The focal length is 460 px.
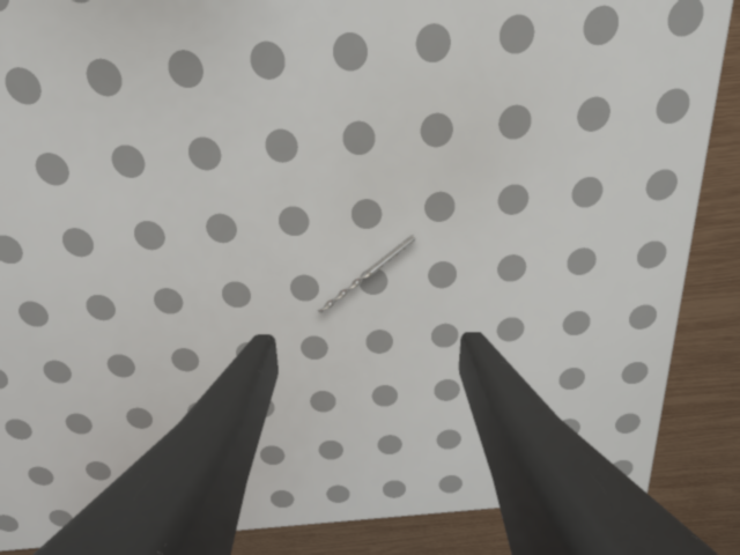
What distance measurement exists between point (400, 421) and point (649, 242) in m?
0.168

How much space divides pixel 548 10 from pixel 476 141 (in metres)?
0.060

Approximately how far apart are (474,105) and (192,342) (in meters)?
0.190

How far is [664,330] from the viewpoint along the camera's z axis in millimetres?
255

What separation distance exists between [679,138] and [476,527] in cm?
130.4

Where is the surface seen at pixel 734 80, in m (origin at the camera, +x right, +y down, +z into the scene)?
(0.676, -0.366, 0.850)

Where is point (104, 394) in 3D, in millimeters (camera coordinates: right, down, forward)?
(-153, 68, 264)

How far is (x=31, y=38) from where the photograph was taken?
0.196m

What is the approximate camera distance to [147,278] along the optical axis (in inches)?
9.36

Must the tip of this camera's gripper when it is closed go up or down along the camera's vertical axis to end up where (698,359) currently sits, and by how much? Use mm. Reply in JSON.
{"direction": "down", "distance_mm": 165}

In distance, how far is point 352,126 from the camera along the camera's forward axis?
0.695 feet

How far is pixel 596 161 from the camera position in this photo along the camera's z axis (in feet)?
0.721

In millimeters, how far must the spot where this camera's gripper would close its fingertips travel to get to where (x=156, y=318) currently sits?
146

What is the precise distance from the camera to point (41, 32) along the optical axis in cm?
19.5

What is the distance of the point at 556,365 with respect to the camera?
263 mm

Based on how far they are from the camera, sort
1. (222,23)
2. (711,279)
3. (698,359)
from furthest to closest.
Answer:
1. (698,359)
2. (711,279)
3. (222,23)

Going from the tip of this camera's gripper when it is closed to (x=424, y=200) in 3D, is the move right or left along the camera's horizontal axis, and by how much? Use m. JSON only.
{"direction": "right", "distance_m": 0.028}

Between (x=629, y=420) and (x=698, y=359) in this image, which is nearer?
(x=629, y=420)

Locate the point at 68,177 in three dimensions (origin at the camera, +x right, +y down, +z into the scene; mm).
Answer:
(-143, -48, 218)

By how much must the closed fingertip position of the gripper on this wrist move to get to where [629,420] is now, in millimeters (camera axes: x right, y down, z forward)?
(158, 61, 122)

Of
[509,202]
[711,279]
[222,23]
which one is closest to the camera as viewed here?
[222,23]

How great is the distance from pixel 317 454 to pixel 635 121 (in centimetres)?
25.0

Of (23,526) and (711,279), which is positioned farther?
(711,279)

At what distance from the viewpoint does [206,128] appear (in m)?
0.211

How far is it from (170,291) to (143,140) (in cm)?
7.7

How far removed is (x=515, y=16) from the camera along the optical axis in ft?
0.644

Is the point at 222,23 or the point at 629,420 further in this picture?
the point at 629,420
